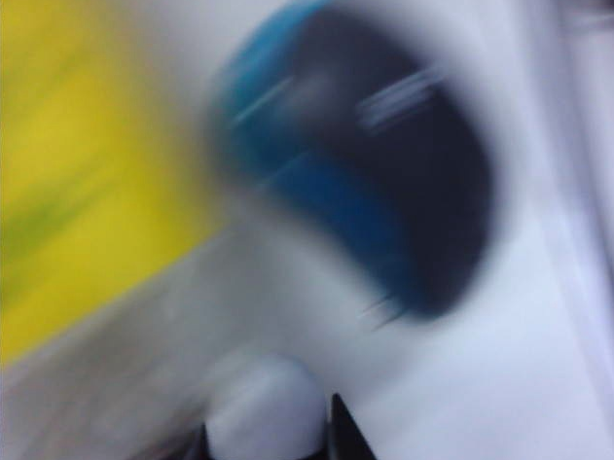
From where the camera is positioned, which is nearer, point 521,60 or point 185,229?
point 185,229

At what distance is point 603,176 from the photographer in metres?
0.20

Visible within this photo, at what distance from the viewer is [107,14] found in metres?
0.11

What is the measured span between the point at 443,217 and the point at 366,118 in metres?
0.04

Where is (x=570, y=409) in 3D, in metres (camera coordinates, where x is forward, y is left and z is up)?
(0.179, -0.107, -0.073)

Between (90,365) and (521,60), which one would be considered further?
(521,60)

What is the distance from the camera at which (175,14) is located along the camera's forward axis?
12.1cm

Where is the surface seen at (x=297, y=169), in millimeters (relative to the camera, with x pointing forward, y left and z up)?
(102, 2, 14)

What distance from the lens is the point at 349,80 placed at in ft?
0.34

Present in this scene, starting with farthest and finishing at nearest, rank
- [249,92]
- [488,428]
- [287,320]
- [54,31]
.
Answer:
[488,428]
[287,320]
[249,92]
[54,31]

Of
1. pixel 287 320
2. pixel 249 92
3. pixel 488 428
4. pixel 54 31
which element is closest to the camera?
pixel 54 31

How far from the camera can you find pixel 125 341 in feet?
0.36

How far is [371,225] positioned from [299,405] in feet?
0.15

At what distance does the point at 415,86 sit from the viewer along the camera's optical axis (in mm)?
110

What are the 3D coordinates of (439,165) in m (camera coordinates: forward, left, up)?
(0.112, -0.034, 0.016)

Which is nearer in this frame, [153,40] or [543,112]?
[153,40]

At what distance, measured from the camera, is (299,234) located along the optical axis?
0.434ft

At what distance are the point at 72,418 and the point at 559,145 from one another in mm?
193

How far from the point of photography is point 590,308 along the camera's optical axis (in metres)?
0.18

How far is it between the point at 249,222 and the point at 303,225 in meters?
0.02

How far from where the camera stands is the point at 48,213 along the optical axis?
56mm

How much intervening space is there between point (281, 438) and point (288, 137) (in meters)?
0.06
